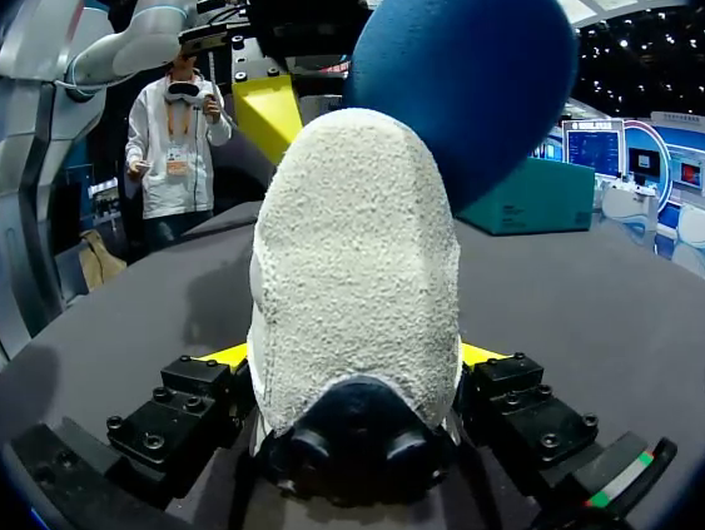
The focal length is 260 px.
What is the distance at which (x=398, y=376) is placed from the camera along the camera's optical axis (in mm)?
62

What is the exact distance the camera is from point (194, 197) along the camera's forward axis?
38.41 inches

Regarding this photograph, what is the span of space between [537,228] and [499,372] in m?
0.457

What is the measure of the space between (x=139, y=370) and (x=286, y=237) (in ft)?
0.568

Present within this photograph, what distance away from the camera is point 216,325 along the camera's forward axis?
0.197 metres

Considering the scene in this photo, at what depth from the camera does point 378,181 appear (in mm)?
64

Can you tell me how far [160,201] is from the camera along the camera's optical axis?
86.5cm

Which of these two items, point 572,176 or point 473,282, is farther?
point 572,176

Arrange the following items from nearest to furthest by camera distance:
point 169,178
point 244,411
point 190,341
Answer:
point 244,411 < point 190,341 < point 169,178

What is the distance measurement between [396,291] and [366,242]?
0.014 metres

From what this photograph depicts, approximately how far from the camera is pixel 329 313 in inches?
2.49

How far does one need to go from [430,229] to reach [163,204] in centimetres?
116.5

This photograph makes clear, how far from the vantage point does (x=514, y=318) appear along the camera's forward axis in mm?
185

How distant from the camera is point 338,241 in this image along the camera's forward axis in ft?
0.211

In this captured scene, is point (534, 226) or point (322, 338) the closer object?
point (322, 338)

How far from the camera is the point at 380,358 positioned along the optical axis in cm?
6.2

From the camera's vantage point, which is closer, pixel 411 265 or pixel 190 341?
pixel 411 265

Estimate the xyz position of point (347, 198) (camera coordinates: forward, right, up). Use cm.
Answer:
(6.4, -0.1, 1.6)

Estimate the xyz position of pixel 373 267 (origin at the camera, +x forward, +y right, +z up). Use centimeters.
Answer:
(6.4, 0.5, -0.1)

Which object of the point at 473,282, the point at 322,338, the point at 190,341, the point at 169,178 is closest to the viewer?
the point at 322,338

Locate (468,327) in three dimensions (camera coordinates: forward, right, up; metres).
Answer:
(0.185, 0.088, -0.049)

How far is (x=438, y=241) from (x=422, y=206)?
10 millimetres

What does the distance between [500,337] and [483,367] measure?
0.113 meters
